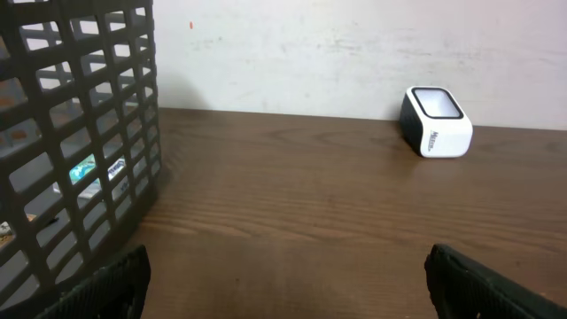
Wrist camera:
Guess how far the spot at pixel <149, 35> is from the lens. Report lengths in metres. The spot at pixel <149, 35> sits about 0.270 m away.
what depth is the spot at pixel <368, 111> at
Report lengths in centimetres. 60.4 cm from the camera.
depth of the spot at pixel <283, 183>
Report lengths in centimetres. Roughly 39.6 cm.
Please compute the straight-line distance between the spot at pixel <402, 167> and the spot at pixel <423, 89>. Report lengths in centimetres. Straight line: 17.0 cm.
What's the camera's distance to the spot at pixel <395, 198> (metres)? Roughly 0.382 m.
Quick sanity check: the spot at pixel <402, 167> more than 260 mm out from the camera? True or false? true
